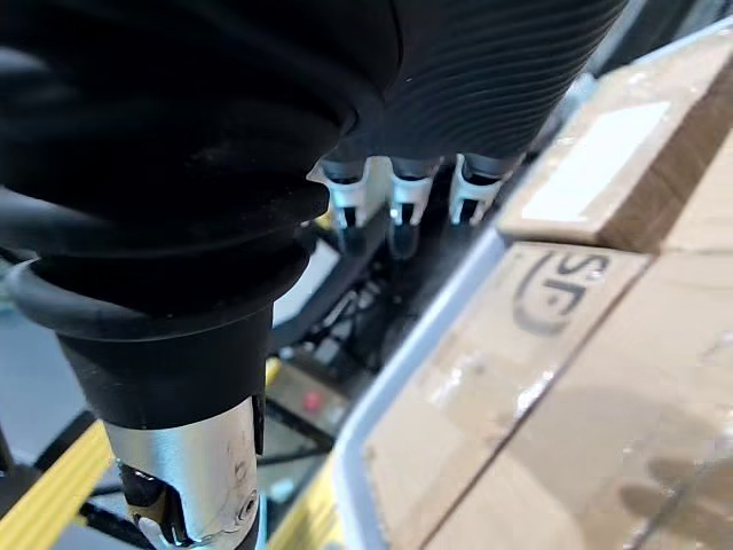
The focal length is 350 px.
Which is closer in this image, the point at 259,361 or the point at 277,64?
the point at 277,64

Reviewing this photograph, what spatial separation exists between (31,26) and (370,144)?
0.072 meters

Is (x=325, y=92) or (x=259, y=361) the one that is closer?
(x=325, y=92)

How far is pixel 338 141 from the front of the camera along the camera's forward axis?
0.209 ft

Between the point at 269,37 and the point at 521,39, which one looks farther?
the point at 521,39

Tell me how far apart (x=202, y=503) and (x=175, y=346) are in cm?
4.7

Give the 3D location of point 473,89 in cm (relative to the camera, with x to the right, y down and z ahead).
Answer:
(2.5, -4.3, 7.5)

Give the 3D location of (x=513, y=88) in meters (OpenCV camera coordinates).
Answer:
(0.034, -0.044, 0.075)

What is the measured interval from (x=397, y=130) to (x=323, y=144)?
0.117 feet

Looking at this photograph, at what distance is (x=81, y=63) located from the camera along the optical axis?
0.036m

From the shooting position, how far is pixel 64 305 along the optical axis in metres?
0.050

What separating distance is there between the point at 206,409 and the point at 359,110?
0.211 ft

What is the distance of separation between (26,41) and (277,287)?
0.042 metres

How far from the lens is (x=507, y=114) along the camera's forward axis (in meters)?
0.082

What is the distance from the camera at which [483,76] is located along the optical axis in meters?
0.071

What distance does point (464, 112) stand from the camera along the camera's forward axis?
0.081 metres

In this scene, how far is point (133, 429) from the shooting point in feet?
0.222

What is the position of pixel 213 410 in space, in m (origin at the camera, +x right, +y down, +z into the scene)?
(-0.030, 0.025, 0.072)

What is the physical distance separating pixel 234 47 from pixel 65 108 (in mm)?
20

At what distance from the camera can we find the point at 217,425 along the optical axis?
0.245 ft

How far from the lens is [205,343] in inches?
2.47
